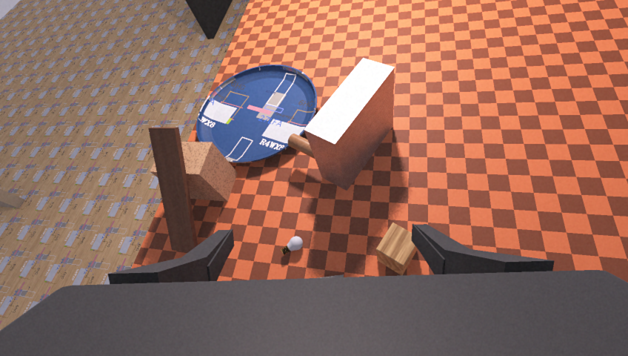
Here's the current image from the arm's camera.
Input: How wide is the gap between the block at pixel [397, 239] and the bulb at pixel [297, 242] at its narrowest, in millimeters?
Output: 116 mm
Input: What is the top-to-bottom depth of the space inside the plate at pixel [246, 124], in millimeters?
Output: 18 mm
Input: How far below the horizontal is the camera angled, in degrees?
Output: 58°
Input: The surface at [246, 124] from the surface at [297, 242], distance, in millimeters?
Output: 297 mm
